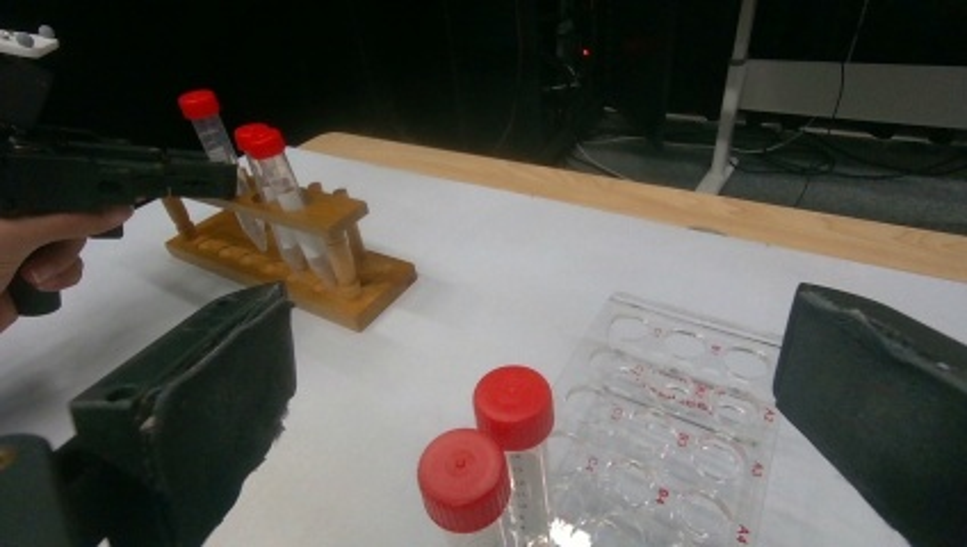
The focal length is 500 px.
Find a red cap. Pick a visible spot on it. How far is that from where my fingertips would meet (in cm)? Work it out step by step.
Where the fingertips would meet: at (522, 301), depth ≈ 11.2 cm
Red cap: at (461, 472), depth ≈ 11.2 cm
Forward = object depth - fingertip depth = 11.2 - 11.2 = 0.0 cm
Right of the fingertips ≈ -1.4 cm
Down from the fingertips ≈ 3.9 cm
Straight-line distance = √(forward² + right² + down²) = √(0.0² + (-1.4)² + 3.9²) = 4.1 cm
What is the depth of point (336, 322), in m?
0.352
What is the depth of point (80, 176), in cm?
26.2
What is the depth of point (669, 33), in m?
1.450
